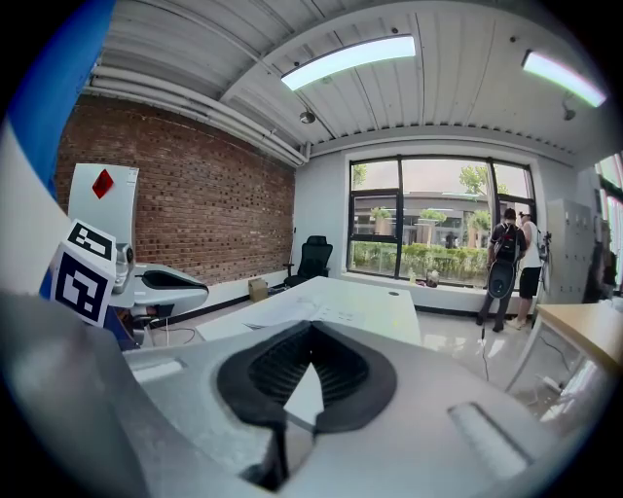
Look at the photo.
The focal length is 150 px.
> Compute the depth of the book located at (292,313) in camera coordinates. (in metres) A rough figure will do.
Approx. 0.50 m.
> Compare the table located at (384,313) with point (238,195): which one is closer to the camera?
The table located at (384,313).
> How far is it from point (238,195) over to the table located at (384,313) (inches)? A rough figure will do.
Approx. 89 in.
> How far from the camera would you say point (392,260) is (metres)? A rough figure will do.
Approx. 2.38 m.
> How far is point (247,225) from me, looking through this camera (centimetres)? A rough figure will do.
Approx. 216 cm.
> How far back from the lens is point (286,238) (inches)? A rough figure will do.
Approx. 117 in.
